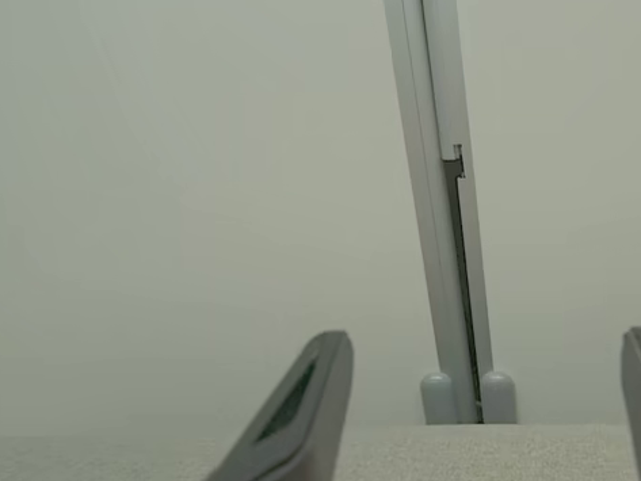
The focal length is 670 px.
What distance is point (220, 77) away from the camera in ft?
2.469

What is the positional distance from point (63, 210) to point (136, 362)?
0.199m

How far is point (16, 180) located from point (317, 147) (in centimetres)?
37.2

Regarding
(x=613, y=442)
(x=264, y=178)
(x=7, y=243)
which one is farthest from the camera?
(x=7, y=243)

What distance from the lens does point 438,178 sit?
0.697 meters

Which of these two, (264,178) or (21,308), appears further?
(21,308)

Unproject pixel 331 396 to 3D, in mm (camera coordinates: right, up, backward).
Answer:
(2, -23, -97)

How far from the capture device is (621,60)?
600 mm

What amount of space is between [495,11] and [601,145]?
164 millimetres

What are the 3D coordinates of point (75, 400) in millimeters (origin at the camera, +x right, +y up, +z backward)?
(-310, -210, -940)

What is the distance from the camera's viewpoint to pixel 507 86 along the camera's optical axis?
646mm

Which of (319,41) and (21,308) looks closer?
(319,41)

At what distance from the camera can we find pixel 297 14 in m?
0.707

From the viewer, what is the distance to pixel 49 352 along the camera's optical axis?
3.055 ft

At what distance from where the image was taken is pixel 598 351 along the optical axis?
671 millimetres

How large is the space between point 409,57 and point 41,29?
1.328 ft

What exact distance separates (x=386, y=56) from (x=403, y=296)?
25.3 centimetres

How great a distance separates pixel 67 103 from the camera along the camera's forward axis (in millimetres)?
824

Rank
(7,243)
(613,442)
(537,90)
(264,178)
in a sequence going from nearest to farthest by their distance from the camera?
(613,442)
(537,90)
(264,178)
(7,243)

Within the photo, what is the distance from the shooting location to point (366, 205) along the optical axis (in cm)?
73.1

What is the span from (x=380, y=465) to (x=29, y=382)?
27.06 inches

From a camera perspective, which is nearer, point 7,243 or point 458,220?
point 458,220

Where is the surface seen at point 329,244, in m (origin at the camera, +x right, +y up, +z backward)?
(0.012, -0.005, -0.756)
